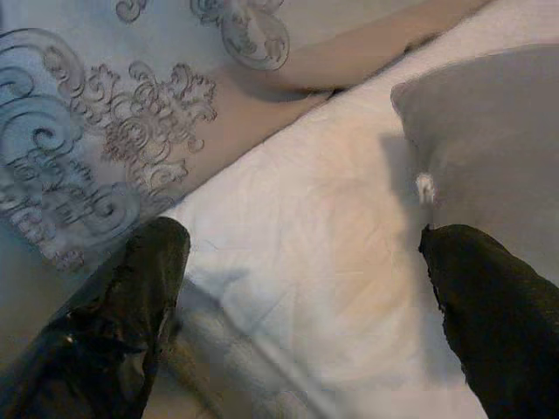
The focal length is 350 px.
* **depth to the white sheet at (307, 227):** 0.37 metres
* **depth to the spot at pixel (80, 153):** 0.32 metres
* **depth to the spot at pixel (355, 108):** 0.51 metres
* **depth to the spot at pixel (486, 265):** 0.08 metres
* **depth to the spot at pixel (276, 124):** 0.46 metres
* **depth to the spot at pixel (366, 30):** 0.52 metres
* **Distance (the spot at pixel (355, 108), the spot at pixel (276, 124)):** 0.13 metres
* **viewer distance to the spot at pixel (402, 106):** 0.37 metres
